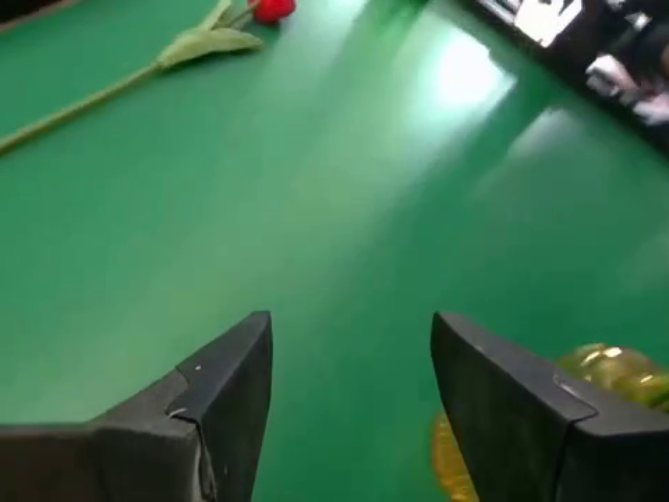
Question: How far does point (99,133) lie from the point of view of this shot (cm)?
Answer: about 24.9 cm

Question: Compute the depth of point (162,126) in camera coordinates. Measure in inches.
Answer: about 10.7 in

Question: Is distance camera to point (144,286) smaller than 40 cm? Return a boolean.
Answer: true

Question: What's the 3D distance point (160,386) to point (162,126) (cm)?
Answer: about 23.9 cm

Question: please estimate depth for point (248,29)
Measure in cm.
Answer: about 35.8 cm

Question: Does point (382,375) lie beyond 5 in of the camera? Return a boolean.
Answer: true

